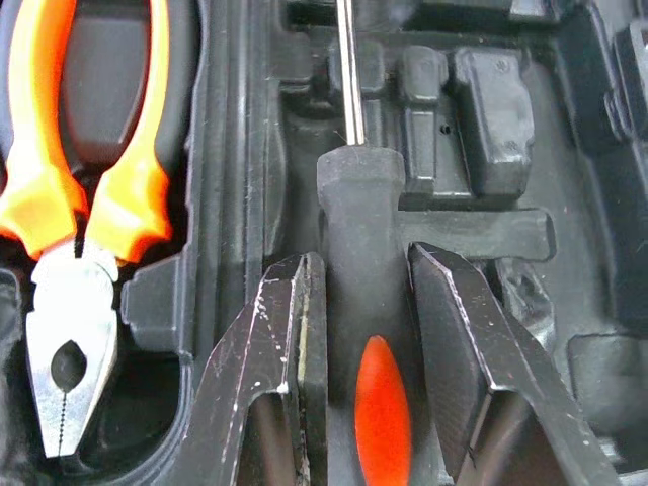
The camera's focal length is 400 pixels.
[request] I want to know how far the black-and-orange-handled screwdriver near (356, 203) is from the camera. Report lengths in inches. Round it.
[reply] 5 inches.
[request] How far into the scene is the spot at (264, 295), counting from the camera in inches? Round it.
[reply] 4 inches.
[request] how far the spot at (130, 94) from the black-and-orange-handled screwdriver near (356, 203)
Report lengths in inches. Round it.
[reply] 3 inches.
